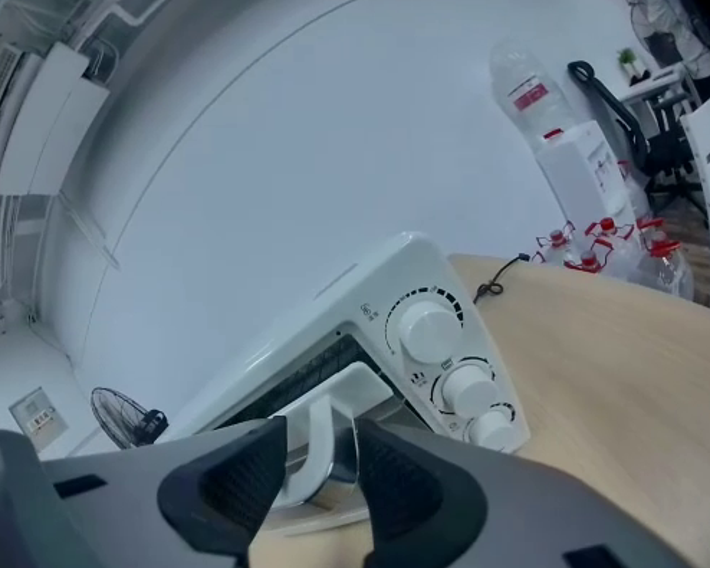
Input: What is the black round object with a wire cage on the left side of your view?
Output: A fan
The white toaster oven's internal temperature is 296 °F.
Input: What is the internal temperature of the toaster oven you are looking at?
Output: The toaster oven's internal temperature is 296 °F.
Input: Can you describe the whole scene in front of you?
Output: A white toaster oven with three round dials sits on a light wooden table, and a gripper's two dark fingertips are at its door handle. Behind it is a plain pale wall, with a black fan to the left and a water dispenser and clear plastic bottles with red caps to the right. Pipes and a white wall-mounted unit are visible at the upper left.
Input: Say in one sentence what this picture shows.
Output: A gripper reaches the door handle of a white toaster oven on a wooden table in a room with pale walls.
Input: From the camera, how far is the control knobs @ 431,328?
Output: The control knobs @ 431,328 sit about 13.3 centimetres away.
